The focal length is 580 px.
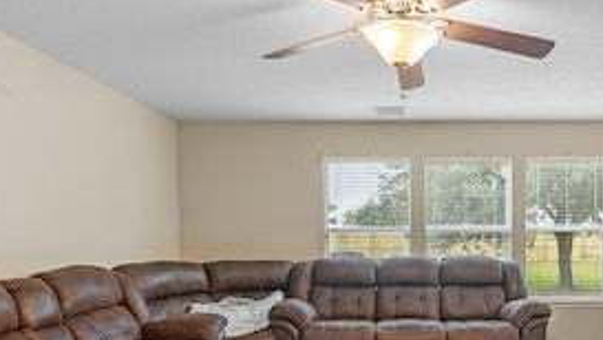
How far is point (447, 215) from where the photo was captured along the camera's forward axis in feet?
19.3

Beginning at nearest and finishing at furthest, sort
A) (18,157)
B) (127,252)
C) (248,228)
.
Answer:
(18,157)
(127,252)
(248,228)

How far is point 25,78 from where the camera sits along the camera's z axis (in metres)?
4.14

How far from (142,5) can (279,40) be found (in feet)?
2.57

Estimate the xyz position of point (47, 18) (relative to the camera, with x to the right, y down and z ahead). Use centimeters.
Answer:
(-134, -79, 366)

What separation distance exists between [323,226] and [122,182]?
76.4 inches

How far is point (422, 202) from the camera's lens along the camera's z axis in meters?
5.91

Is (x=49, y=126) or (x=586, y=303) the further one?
(x=586, y=303)

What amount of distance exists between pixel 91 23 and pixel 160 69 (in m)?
0.90

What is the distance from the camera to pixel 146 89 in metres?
5.17

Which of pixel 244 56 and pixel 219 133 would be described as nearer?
pixel 244 56

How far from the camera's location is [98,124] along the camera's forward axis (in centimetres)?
497

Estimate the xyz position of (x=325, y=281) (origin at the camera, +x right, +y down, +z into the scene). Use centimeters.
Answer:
(26, 109, 551)

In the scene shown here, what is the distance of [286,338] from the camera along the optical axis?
15.6 ft

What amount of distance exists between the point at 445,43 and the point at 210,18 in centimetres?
137

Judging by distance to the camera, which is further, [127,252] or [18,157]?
[127,252]

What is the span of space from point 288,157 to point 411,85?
3.00m

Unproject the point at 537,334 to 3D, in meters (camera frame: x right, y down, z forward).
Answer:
(2.00, 1.39, 4.48)

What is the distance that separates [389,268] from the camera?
5445mm

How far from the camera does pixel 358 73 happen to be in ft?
14.3

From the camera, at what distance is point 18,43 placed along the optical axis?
410 centimetres

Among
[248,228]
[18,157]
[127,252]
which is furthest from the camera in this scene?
[248,228]

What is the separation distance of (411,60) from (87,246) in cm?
307
